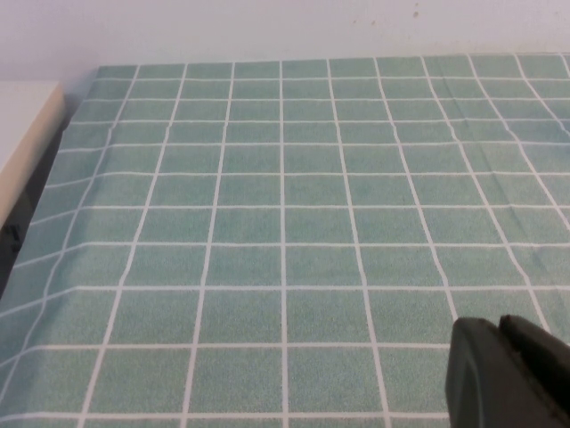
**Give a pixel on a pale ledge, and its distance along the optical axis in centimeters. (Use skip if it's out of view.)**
(22, 133), 44.6 cm

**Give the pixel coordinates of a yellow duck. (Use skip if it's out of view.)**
skip

